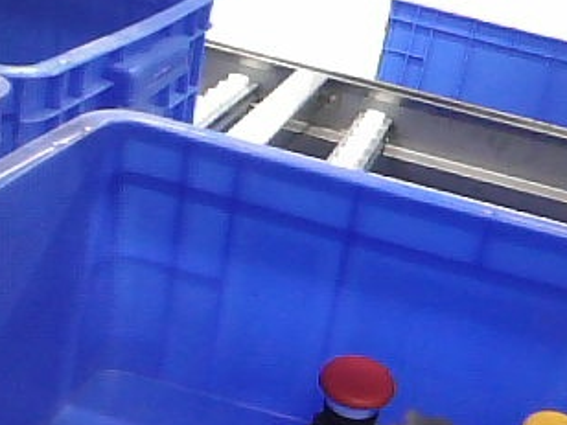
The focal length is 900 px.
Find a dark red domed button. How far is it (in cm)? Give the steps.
Position in the image: (354, 379)
Edges: (321, 382), (394, 382)
Span in pixels = 394 - 321 = 73 px
Actual span ≈ 3.7 cm
Depth = focal length × actual span / span in pixels = 900 × 3.7 / 73 = 45.6 cm
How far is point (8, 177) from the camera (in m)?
0.39
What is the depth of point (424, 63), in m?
1.54
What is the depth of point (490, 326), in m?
0.48
